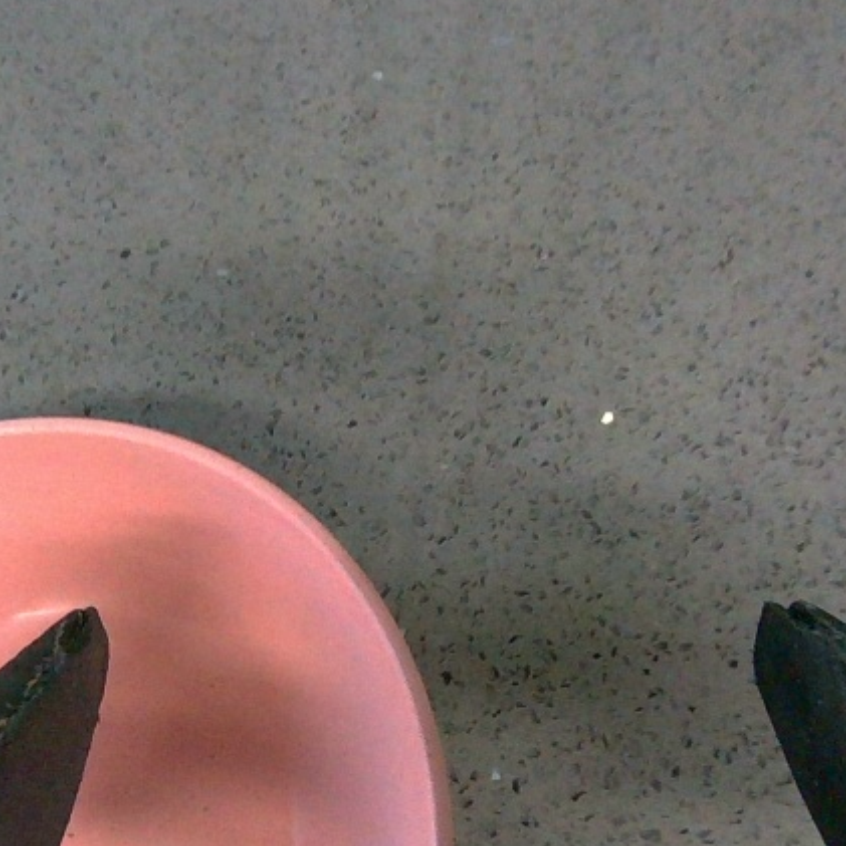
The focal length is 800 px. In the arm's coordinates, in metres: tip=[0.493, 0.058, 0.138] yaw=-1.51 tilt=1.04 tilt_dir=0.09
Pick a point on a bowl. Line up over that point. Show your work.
Bowl: pixel (266, 778)
Going straight down, the gripper lands at: (399, 666)
Error right in the picture ≈ -0.027 m
Error up in the picture ≈ -0.009 m
Picture right, in the arm's axes = (cos(yaw), sin(yaw)) = (cos(-1.51), sin(-1.51)) = (0.061, -0.998)
Picture up, in the arm's axes = (-sin(yaw), cos(yaw)) = (0.998, 0.061)
Move = error right · picture right + error up · picture up = -0.027 · (0.061, -0.998) + (-0.009) · (0.998, 0.061) = (-0.011, 0.026) m
Goal = tip + move = (0.493, 0.058) + (-0.011, 0.026) = (0.482, 0.084) m
Length of the move = √((-0.011)² + 0.026²) = 0.028 m
Lined up before the move (within 0.02 m)? 0.028 ≥ 0.02, so no
